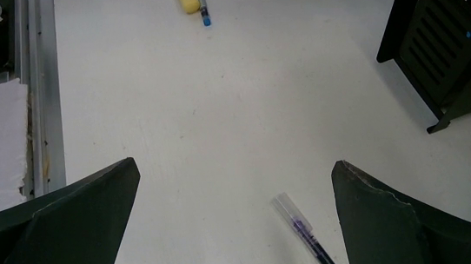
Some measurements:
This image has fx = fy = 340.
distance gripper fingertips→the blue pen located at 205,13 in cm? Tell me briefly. 35 cm.
